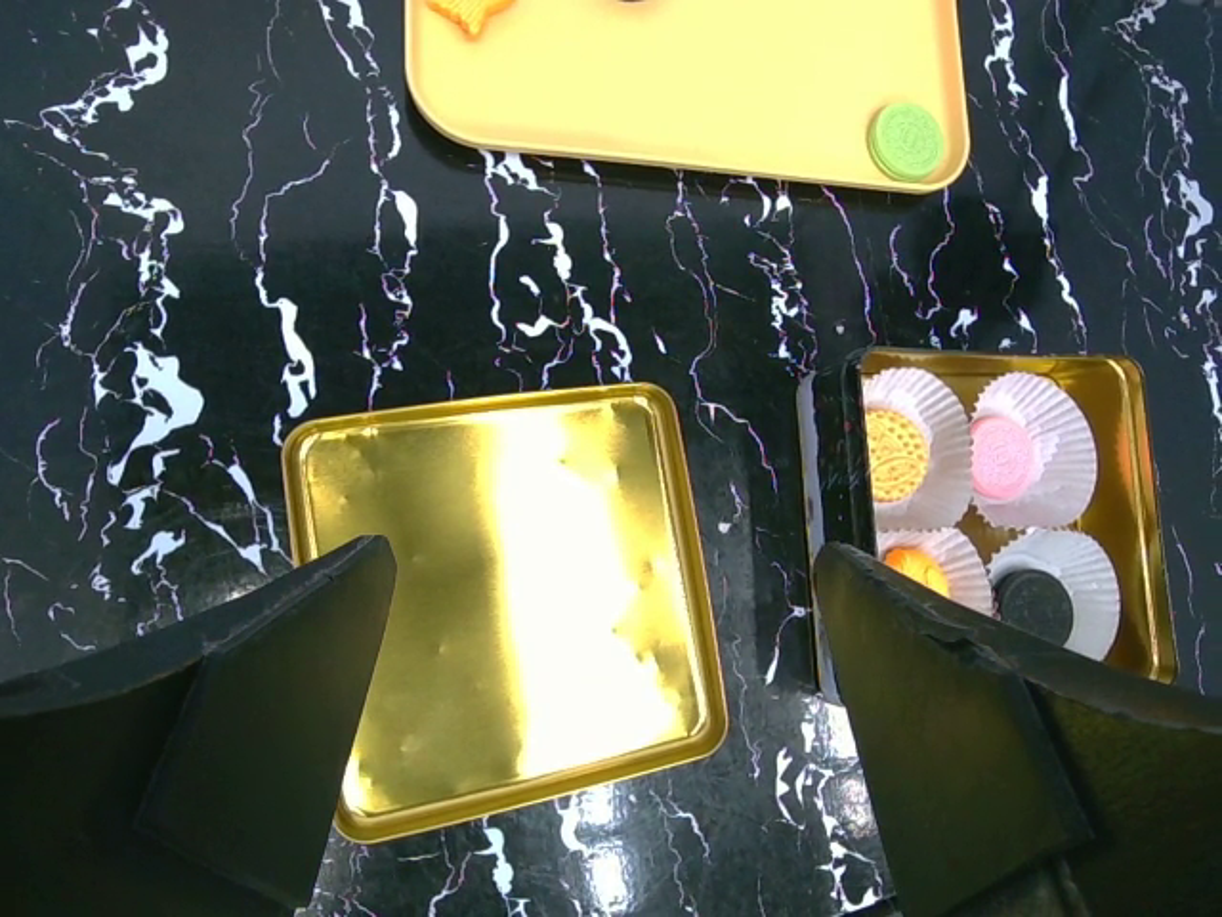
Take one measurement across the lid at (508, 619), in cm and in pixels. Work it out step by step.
True size ≈ 17.9 cm
Endpoints: (473, 401), (537, 800)
Size in pixels = √((537 - 473)² + (800 - 401)²) = 404 px
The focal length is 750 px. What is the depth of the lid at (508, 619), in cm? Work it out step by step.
Distance from the camera = focal length × true size / size in pixels = 750 × 17.9 / 404 = 33.2 cm
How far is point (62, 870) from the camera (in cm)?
6.4
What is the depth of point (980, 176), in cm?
43.4
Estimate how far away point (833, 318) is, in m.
0.396
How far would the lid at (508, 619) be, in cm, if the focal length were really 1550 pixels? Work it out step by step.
Distance from the camera = focal length × true size / size in pixels = 1550 × 17.9 / 404 = 68.7 cm
